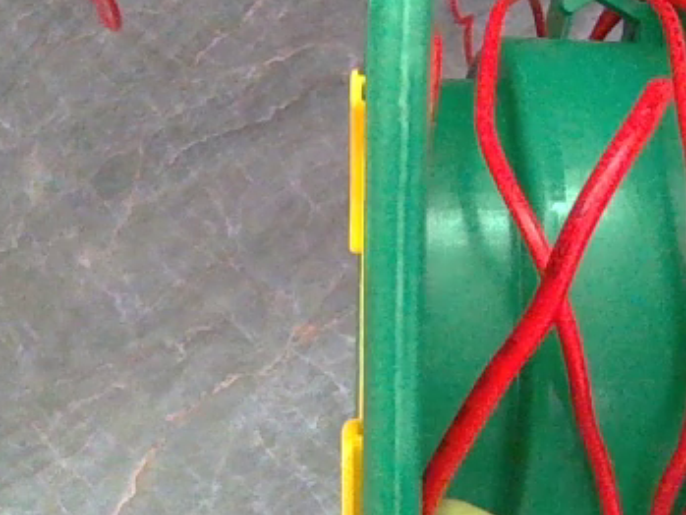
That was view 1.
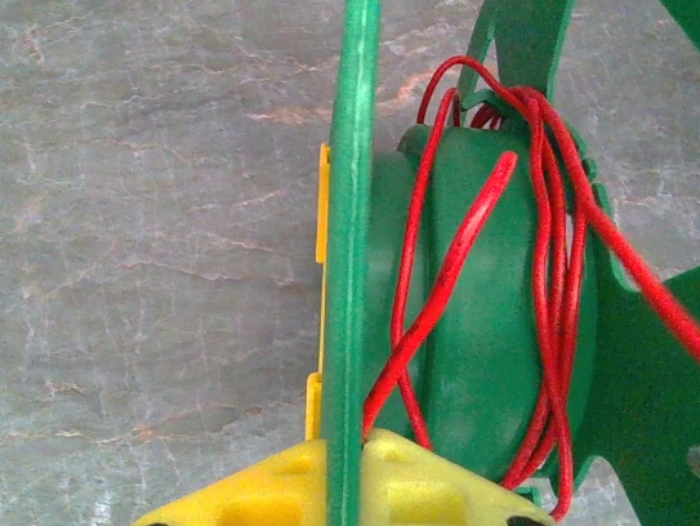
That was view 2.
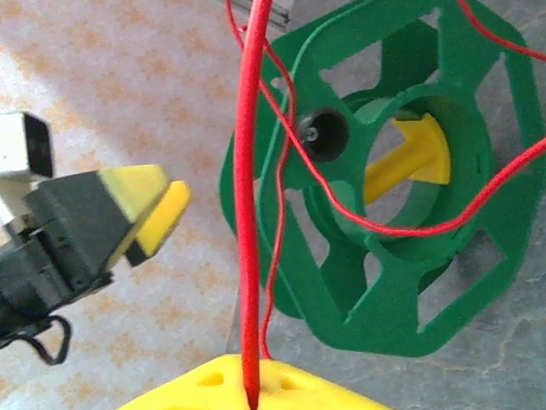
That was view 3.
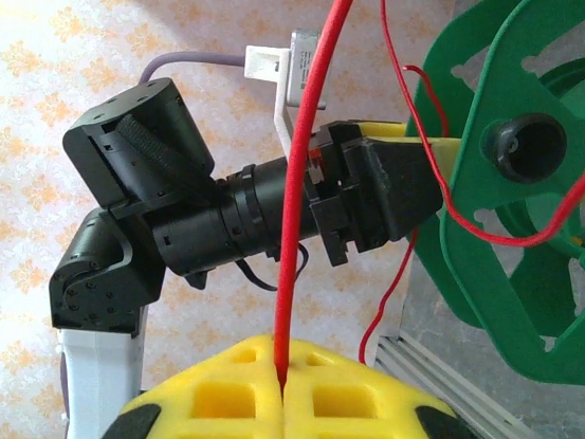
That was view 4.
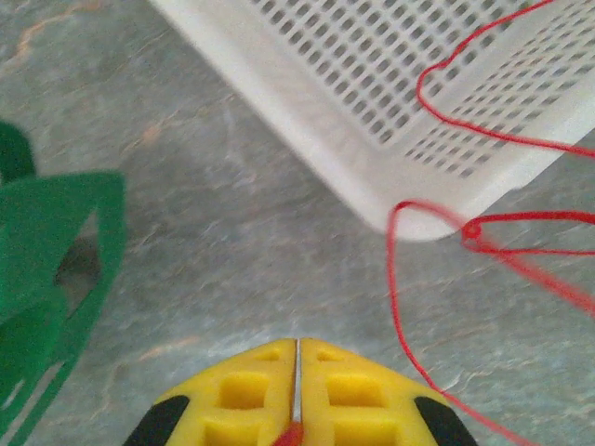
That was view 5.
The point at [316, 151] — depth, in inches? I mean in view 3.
roughly 10.4 in
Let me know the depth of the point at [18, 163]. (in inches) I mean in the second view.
roughly 11.7 in
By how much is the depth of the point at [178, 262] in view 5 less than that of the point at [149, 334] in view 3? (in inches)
19.9 in
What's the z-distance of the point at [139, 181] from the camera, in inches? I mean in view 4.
roughly 9.4 in
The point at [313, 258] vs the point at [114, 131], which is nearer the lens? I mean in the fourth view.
the point at [114, 131]
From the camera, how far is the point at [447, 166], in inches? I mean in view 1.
roughly 4.8 in
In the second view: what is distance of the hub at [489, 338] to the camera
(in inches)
roughly 5.0 in
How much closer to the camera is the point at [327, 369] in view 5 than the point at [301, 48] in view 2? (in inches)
9.6 in
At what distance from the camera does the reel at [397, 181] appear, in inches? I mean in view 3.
roughly 14.8 in
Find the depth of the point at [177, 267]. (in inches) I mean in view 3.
roughly 32.7 in
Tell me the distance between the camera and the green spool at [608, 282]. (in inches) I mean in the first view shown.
roughly 4.6 in
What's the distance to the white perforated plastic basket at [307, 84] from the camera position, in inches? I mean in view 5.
roughly 10.5 in
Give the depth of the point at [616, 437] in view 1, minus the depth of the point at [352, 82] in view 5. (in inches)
-5.7 in
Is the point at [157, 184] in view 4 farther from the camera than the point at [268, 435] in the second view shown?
no
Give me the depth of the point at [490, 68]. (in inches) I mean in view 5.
roughly 9.8 in
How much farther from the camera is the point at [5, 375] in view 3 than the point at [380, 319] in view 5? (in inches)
15.2 in
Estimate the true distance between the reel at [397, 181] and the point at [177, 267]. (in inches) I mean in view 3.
roughly 21.5 in
